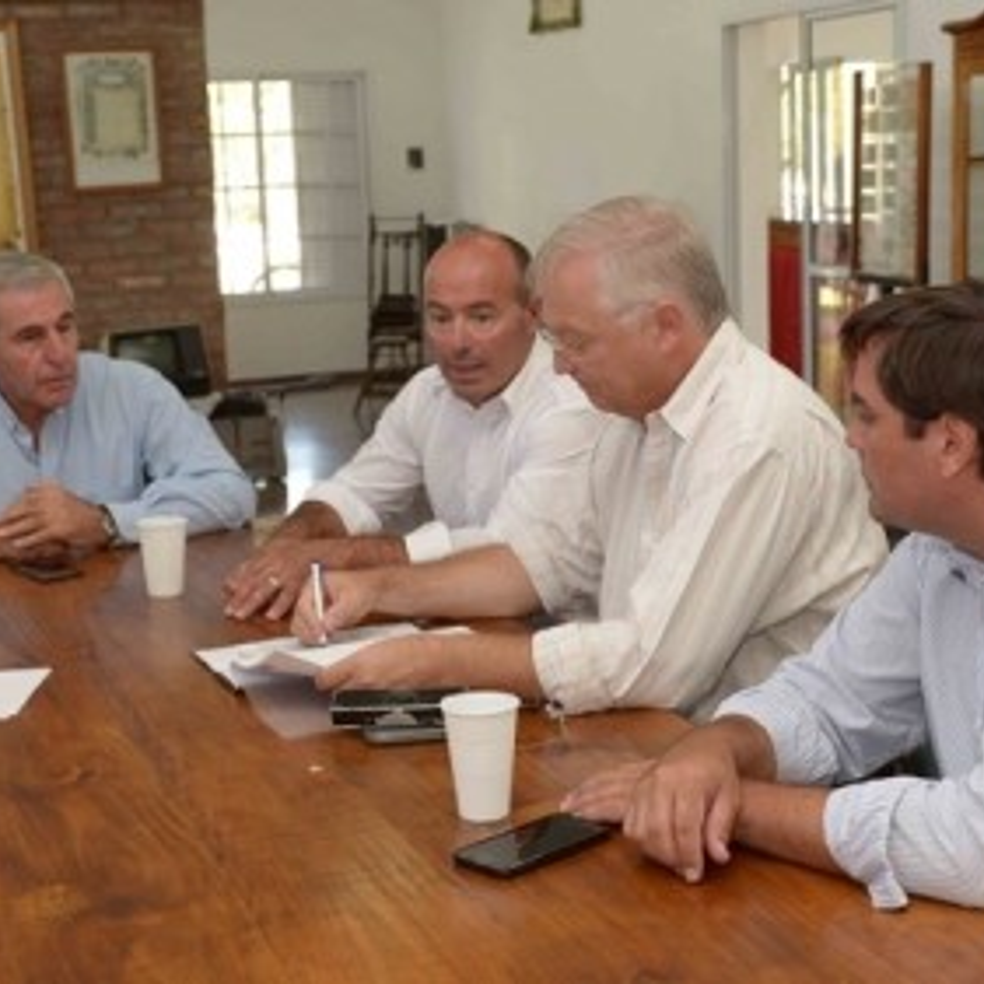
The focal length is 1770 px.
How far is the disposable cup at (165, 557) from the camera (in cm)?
271.9
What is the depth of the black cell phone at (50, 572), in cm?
294.4
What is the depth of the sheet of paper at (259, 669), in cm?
222.2
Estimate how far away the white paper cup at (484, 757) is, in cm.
165.7
